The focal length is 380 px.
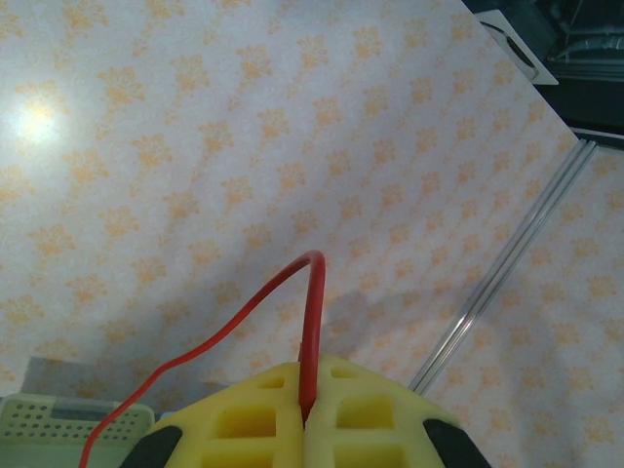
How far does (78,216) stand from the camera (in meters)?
0.553

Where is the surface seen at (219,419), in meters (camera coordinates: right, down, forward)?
(-0.016, 0.033, 0.068)

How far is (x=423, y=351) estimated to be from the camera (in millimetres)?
1014

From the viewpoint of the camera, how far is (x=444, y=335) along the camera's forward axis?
3.333 ft

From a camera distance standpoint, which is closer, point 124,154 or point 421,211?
point 124,154

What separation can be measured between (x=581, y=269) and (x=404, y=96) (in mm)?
568

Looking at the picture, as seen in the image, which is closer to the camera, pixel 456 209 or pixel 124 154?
pixel 124 154

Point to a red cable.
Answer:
(313,322)

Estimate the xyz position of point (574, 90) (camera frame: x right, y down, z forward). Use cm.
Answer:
(226.3, -122.5, 321.4)

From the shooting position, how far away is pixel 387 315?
2.958 feet

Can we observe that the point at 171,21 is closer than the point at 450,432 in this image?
No

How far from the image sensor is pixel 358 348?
35.74 inches

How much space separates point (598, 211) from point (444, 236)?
35.1 centimetres

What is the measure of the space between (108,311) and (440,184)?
2.201 ft

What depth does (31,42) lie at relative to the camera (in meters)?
0.454

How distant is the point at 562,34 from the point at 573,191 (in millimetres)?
2733

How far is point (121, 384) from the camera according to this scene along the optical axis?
2.267ft

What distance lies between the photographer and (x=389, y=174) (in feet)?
2.432
